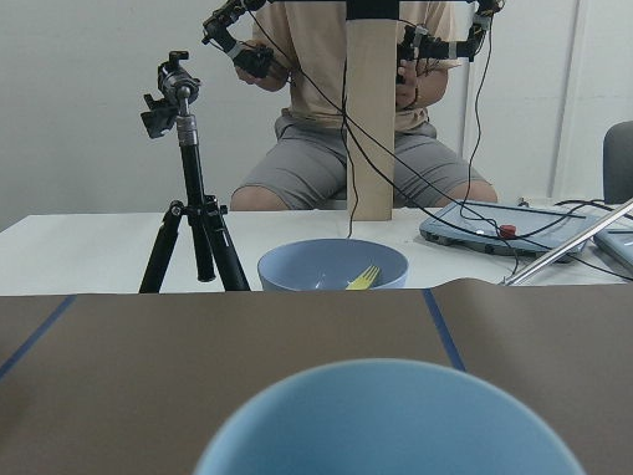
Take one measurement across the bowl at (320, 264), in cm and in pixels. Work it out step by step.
Actual size: about 19.6 cm
Edge pixels: (258, 264), (407, 264)
Apparent size = 407 - 258 = 149 px
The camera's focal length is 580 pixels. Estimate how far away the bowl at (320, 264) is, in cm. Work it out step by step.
Distance = focal length * actual size / apparent size = 580 * 19.6 / 149 = 76.3 cm
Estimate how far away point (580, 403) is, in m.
0.455
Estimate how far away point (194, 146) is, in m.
0.663
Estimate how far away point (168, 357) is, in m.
0.527
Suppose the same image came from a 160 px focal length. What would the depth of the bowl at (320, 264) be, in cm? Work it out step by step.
Distance = focal length * actual size / apparent size = 160 * 19.6 / 149 = 21.0 cm
